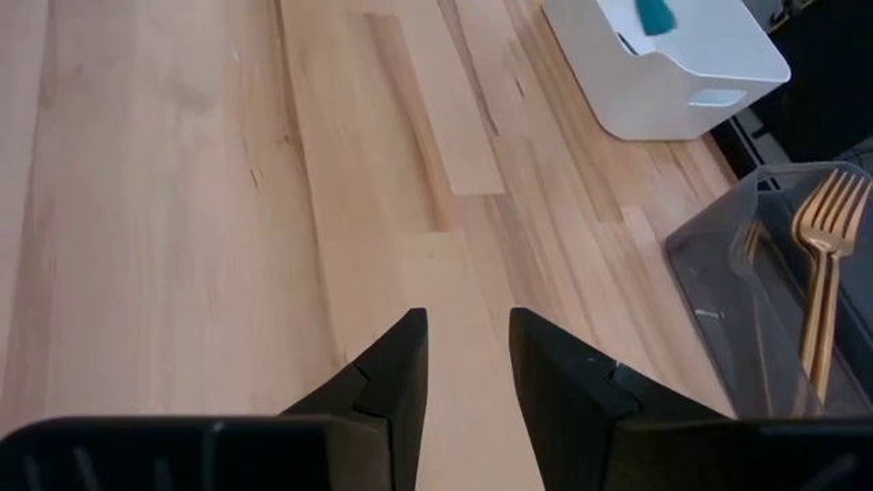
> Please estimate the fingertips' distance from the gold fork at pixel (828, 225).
13.7 inches
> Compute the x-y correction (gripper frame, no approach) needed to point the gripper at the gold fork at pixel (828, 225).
right: 10.9 inches, down: 1.6 inches
